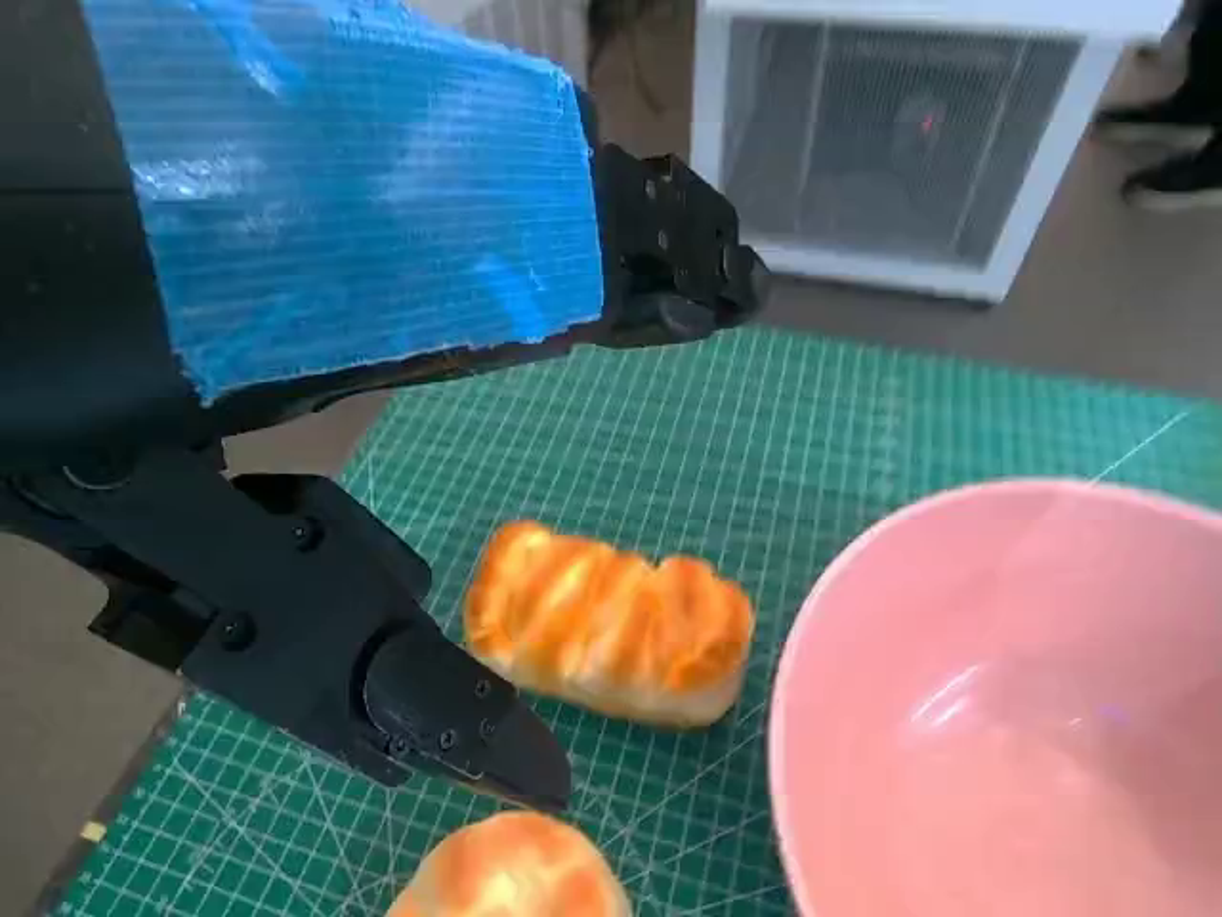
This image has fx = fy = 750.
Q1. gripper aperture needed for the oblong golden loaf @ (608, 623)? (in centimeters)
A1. 6.0 cm

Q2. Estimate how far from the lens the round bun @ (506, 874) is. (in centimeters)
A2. 21.6 cm

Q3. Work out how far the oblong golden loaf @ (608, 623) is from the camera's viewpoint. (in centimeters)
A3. 27.2 cm

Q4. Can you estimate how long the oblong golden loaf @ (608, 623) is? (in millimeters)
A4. 108 mm

